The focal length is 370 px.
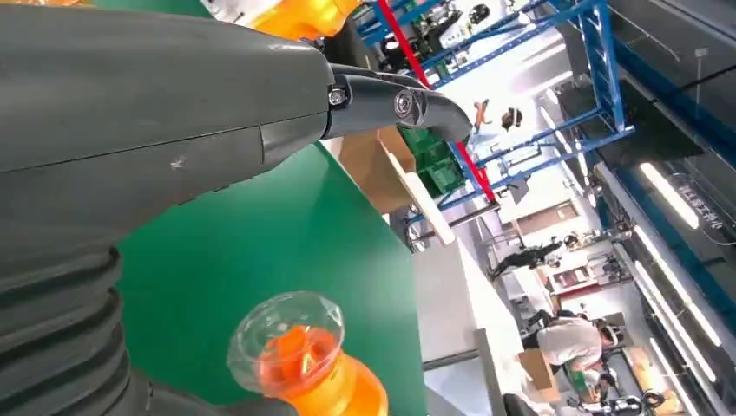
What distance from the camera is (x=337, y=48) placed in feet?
3.550

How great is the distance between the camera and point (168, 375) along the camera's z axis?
32.3 cm

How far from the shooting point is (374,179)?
93.7 cm
